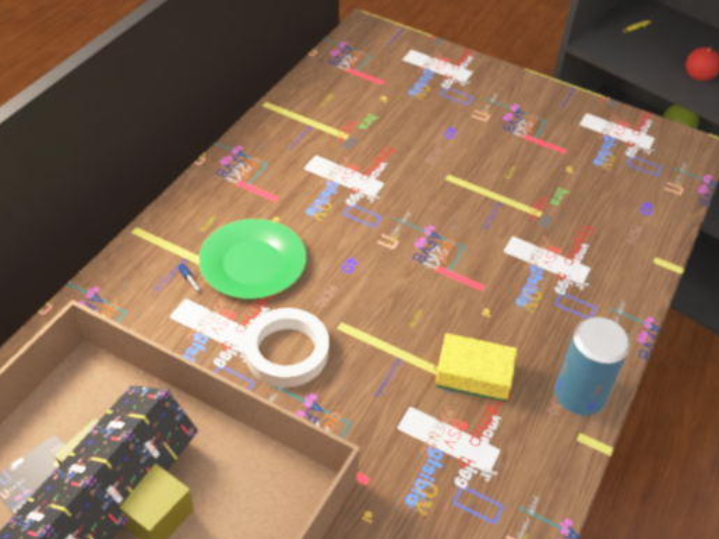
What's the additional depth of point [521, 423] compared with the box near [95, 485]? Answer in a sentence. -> Relative to the box near [95, 485], point [521, 423] is further back by 16.5 cm.
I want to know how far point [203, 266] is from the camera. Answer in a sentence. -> The distance from the camera to point [203, 266] is 121.6 cm.
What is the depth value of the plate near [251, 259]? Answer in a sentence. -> The range from the camera to the plate near [251, 259] is 124.0 cm.
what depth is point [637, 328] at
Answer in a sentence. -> In camera coordinates, point [637, 328] has a depth of 119.0 cm.
